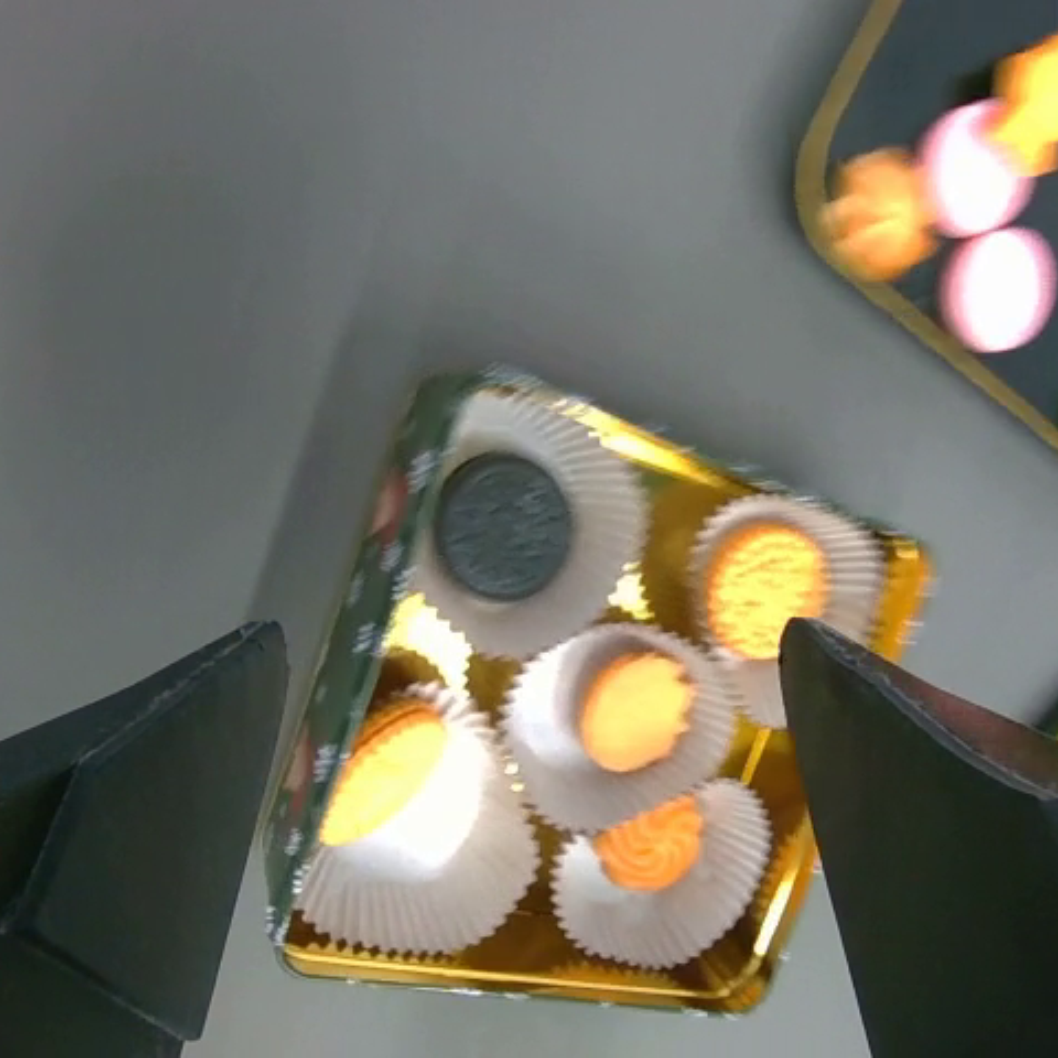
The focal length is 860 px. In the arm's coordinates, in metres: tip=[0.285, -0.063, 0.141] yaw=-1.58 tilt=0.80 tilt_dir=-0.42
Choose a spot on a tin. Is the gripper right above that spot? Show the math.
Tin: pixel (536, 984)
Where the gripper would land: (412, 558)
Offset right in the picture: about 0.035 m
Offset up in the picture: about -0.137 m
Picture right, in the arm's axes = (cos(yaw), sin(yaw)) = (cos(-1.58), sin(-1.58)) = (-0.009, -1.000)
Picture up, in the arm's axes = (-sin(yaw), cos(yaw)) = (1.000, -0.009)
Move = offset right * picture right + offset up * picture up = 0.035 * (-0.009, -1.000) + (-0.137) * (1.000, -0.009) = (-0.137, -0.034) m
Target = tip + move = (0.285, -0.063) + (-0.137, -0.034) = (0.148, -0.097) m
Distance to move = sqrt((-0.137)^2 + (-0.034)^2) = 0.141 m
Lined up (within 0.02 m)? 0.141 >= 0.02, so no
